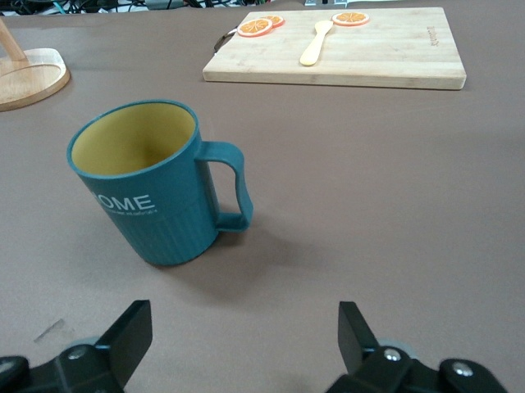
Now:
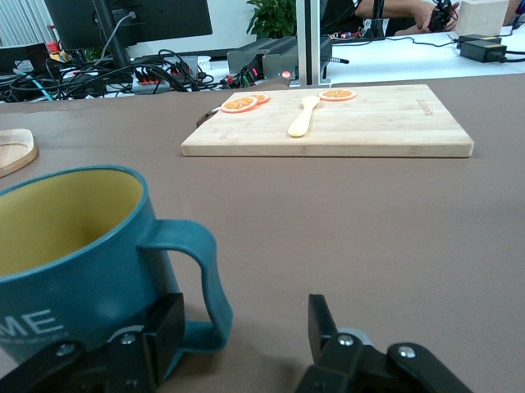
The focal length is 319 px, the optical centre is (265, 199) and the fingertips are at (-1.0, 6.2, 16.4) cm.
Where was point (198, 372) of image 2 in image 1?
[229, 244]
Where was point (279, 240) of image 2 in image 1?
[289, 158]
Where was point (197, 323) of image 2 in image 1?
[228, 213]
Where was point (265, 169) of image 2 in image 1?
[278, 96]
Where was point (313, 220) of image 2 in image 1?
[318, 143]
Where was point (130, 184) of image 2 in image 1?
[183, 115]
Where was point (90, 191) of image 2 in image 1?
[151, 119]
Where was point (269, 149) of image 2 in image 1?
[282, 77]
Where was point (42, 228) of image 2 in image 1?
[119, 145]
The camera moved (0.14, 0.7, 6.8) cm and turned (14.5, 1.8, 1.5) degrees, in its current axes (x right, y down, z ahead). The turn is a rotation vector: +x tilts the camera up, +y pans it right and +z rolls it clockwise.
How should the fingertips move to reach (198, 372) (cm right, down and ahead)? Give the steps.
Same point in image 1: (229, 244)
Lens distortion: small, but there's too little parallax to triangulate reliably
Depth ~ 16.6 cm
Right of the camera = (x - centre x) * depth / focal length = (198 - 265) * 16.6 / 319 = -3.5 cm
Down from the camera = (y - centre y) * depth / focal length = (372 - 199) * 16.6 / 319 = 9.0 cm
From the fingertips = (right, down, depth) - fingertips = (-3.5, 9.0, 16.6) - (-1.0, 6.2, 16.4) = (-2.5, 2.8, 0.2) cm
If I closed now, would that point be between the fingertips? no
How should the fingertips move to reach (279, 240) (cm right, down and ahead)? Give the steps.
Same point in image 1: (289, 158)
Lens distortion: small
Without the rotation = (289, 158) rotated by (-14.5, -1.8, -1.5) degrees = (279, 239)
Parallax in y = 239 - 240 = -1 px, too small to triangulate
Depth ~ 25.1 cm
Right of the camera = (x - centre x) * depth / focal length = (279 - 265) * 25.1 / 319 = 1.1 cm
Down from the camera = (y - centre y) * depth / focal length = (240 - 199) * 25.1 / 319 = 3.2 cm
From the fingertips = (right, down, depth) - fingertips = (1.1, 3.2, 25.1) - (-1.0, 6.2, 16.4) = (2.1, -3.0, 8.7) cm
If I closed now, would that point be between the fingertips? no
